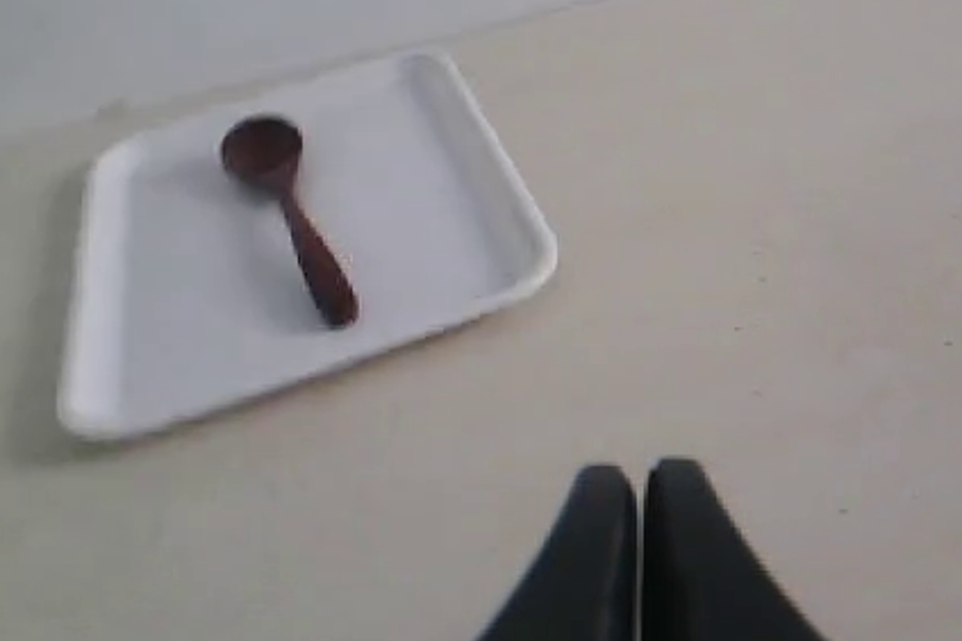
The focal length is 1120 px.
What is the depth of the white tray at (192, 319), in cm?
47.6
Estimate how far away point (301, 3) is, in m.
0.649
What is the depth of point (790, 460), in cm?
35.6
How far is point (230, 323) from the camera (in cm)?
46.5
